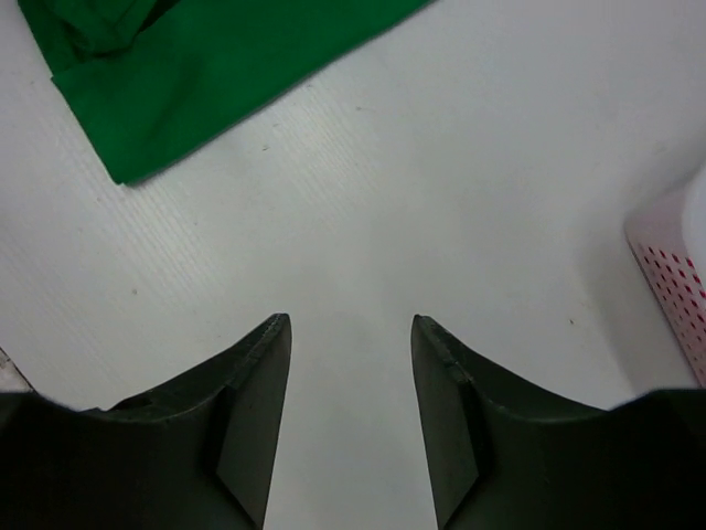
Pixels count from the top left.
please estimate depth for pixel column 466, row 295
Somewhere near 30.9 cm.
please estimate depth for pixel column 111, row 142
Somewhere near 28.0 cm.
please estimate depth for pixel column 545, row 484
Somewhere near 5.3 cm.
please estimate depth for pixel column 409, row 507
Somewhere near 31.7 cm.
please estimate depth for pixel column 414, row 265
Somewhere near 30.5 cm.
